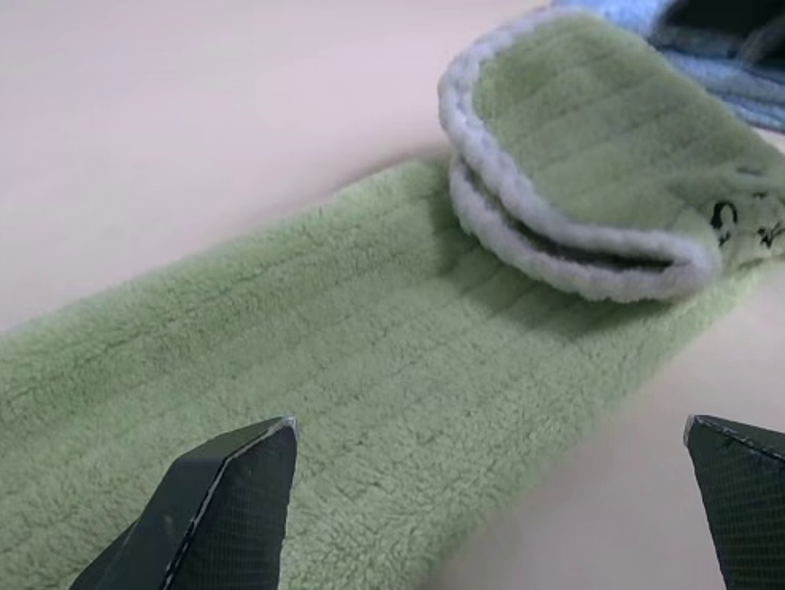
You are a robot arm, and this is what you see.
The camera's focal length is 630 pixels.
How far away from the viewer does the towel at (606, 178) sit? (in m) 0.191 meters
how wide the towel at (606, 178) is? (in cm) 10.8 centimeters
